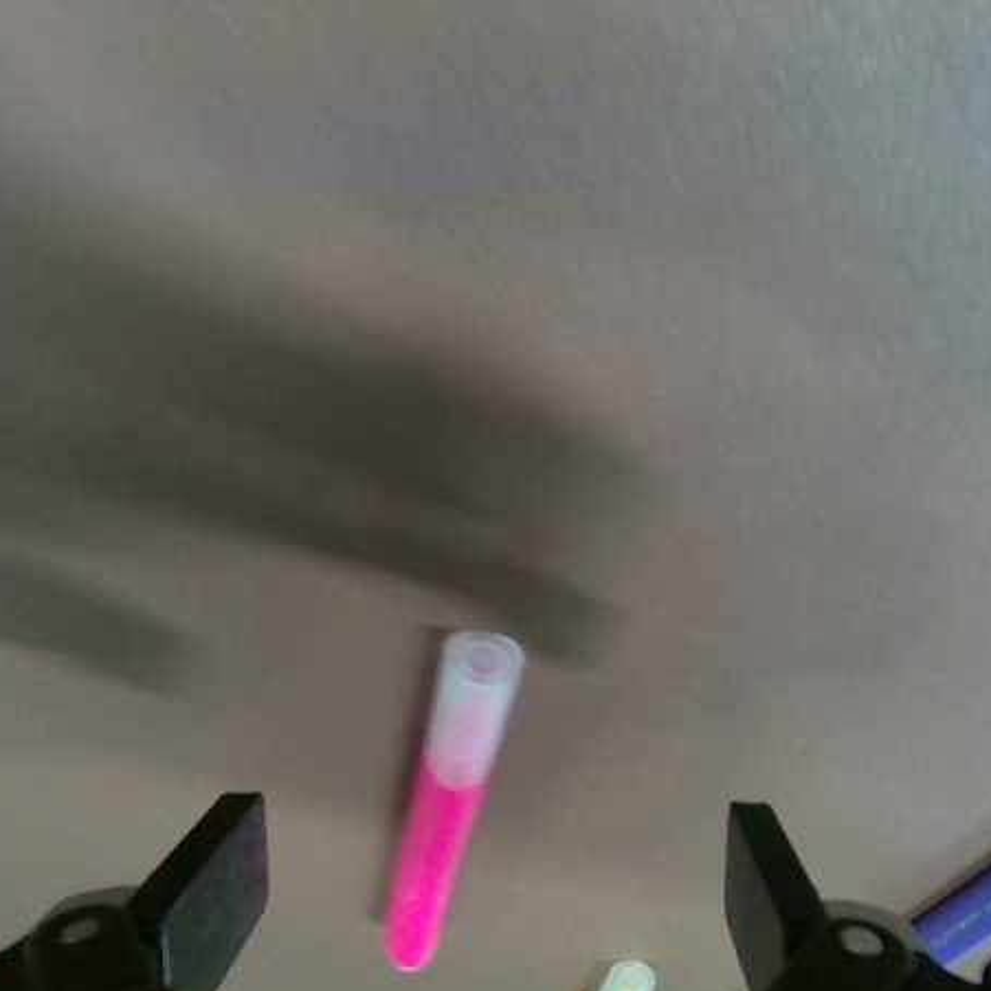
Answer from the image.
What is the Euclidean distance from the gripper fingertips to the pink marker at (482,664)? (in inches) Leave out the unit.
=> 1.5
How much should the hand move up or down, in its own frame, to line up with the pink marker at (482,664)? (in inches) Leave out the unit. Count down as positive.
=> -1.4
